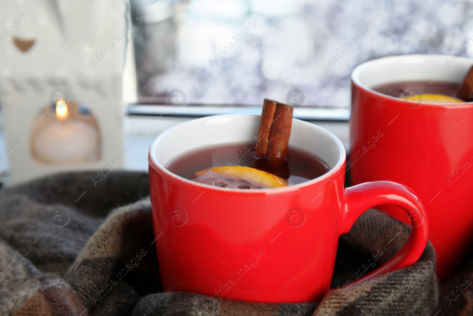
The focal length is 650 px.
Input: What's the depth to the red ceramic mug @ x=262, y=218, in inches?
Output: Approx. 10 inches.
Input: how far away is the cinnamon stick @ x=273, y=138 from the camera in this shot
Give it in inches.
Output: Approx. 12 inches.
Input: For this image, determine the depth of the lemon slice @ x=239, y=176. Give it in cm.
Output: Approx. 27 centimeters.
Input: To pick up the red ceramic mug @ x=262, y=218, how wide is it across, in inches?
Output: Approx. 3 inches.
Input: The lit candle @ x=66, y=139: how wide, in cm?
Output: Approx. 4 centimeters.
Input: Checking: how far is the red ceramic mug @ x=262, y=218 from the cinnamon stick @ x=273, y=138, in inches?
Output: Approx. 2 inches.
